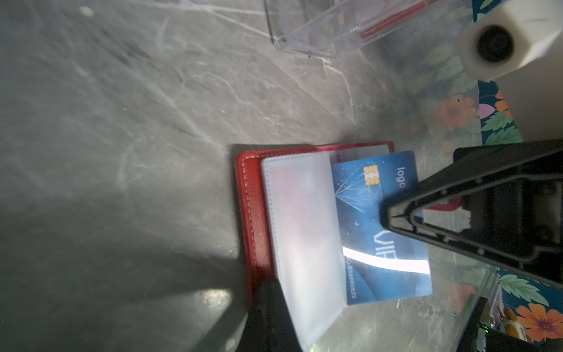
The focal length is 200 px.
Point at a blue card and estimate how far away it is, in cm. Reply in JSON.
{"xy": [353, 188], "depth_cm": 12.5}
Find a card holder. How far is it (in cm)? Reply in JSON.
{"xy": [253, 213], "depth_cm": 9.6}
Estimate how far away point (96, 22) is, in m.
0.071
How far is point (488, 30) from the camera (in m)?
0.119
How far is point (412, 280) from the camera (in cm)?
12.5
